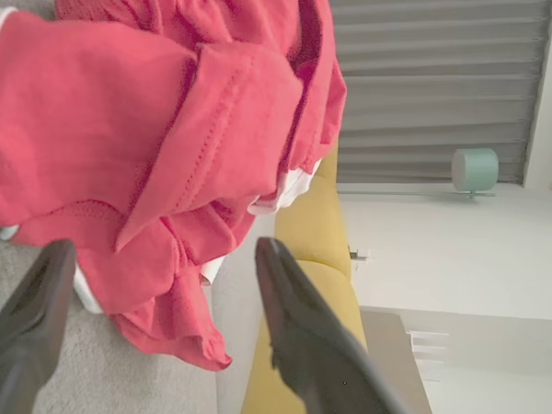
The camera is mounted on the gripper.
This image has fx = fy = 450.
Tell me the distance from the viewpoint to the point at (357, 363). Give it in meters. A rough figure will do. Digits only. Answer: 0.07
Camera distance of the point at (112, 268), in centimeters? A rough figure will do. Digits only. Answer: 14
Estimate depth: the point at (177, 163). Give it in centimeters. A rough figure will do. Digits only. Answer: 12
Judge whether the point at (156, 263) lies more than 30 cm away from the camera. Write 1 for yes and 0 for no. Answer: 0
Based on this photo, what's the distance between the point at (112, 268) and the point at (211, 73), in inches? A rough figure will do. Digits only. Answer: 3
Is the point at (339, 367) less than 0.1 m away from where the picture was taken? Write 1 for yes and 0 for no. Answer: 1
